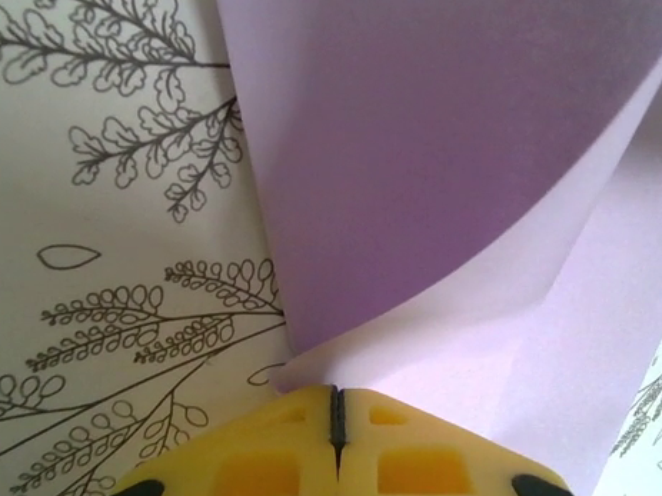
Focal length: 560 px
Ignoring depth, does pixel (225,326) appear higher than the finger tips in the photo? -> Yes.
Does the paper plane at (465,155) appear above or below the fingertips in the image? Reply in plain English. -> The paper plane at (465,155) appears above the fingertips in the image.
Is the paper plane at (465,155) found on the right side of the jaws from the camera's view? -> Yes.
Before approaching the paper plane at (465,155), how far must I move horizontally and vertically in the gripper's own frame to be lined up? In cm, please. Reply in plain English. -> In the tool frame, pointing the fingers straight at the paper plane at (465,155) calls for a shift of 2.0 centimetres right and 4.2 centimetres up.
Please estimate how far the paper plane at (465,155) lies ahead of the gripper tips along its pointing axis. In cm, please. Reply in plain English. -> Along the tool axis, the paper plane at (465,155) sits beyond the tool tip by 1.2 centimetres.
